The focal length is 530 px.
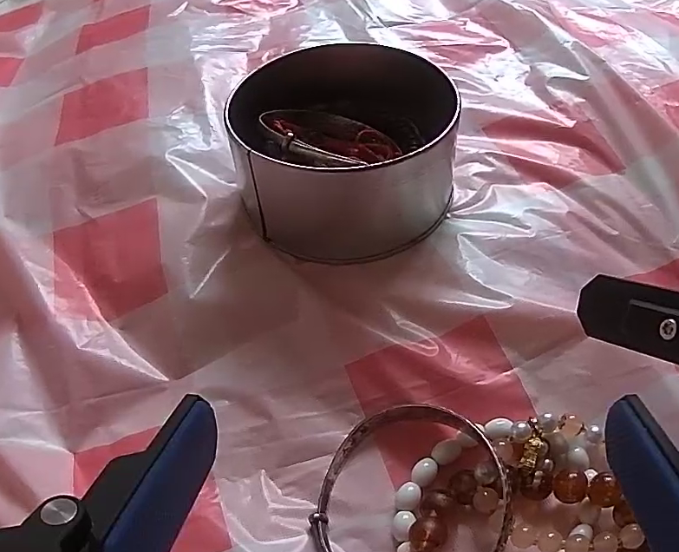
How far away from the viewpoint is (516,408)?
176mm

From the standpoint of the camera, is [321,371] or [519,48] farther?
[519,48]

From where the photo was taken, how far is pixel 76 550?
0.069 m

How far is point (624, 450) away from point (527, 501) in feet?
0.218

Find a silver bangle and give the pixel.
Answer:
[411, 516]

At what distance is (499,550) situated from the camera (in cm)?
13.3

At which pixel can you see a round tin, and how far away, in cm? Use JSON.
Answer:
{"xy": [351, 204], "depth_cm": 19.9}

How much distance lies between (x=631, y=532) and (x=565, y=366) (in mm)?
67

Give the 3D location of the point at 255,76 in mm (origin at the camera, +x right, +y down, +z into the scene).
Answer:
(-40, -91, 233)

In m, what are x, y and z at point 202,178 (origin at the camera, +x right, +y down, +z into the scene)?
(-0.067, -0.046, 0.249)

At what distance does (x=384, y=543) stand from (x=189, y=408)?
85 mm

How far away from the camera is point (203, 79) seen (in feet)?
0.964

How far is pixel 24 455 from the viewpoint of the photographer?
0.563 ft

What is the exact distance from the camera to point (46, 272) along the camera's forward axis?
21.9 cm

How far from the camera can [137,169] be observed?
24.9 cm

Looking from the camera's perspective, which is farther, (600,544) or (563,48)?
(563,48)

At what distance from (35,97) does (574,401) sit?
34.7 centimetres

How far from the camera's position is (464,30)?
0.321 metres

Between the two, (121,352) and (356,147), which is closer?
(121,352)
